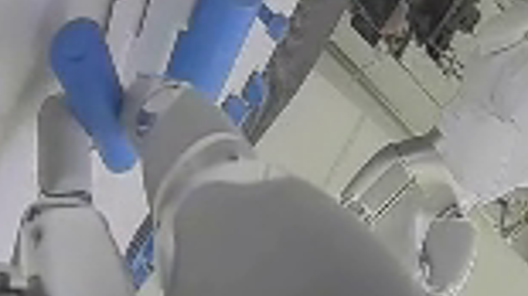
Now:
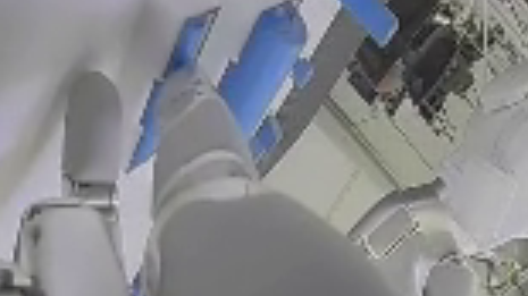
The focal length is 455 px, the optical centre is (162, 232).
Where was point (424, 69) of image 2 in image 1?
[429, 8]
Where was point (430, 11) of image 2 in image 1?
out of view
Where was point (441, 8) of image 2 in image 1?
out of view
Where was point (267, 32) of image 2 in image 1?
out of view
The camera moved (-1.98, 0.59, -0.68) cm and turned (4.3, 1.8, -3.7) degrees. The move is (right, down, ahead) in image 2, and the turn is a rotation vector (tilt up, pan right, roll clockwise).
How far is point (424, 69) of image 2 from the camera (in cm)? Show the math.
Match in image 1: (429, 8)
Lens distortion: too large to triangulate
Depth by eye: about 175.9 cm
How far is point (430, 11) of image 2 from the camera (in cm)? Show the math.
Match in image 1: out of view, so can't triangulate
Depth by eye: about 157.9 cm
